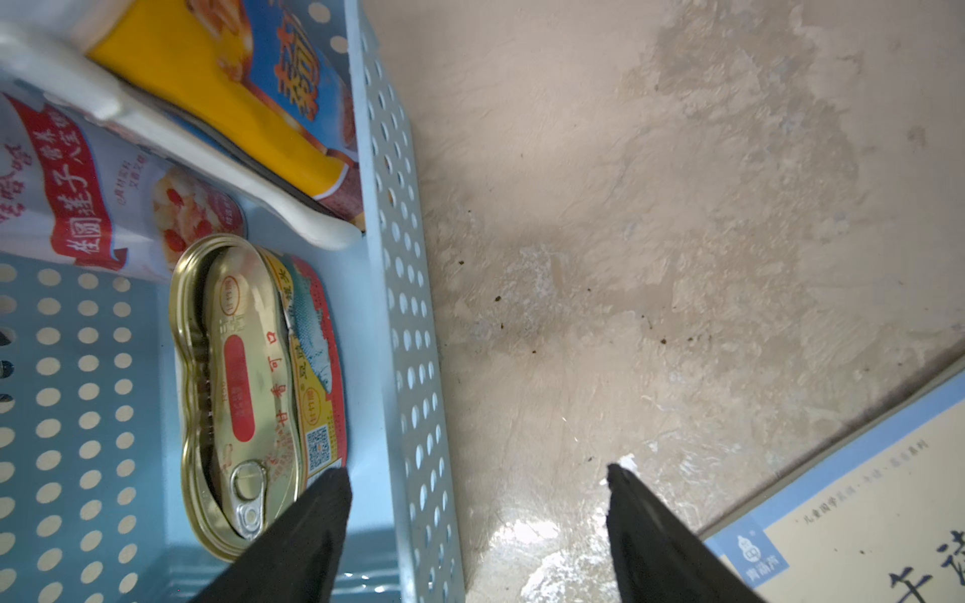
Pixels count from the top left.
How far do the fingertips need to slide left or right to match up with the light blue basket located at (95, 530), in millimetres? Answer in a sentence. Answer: Lining my fingers up with the light blue basket located at (95, 530) takes a sideways move of 212 mm to the left.
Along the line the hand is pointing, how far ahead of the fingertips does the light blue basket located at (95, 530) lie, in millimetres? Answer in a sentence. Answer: The forward distance from the fingertips along the gripper's axis to the light blue basket located at (95, 530) is 49 mm.
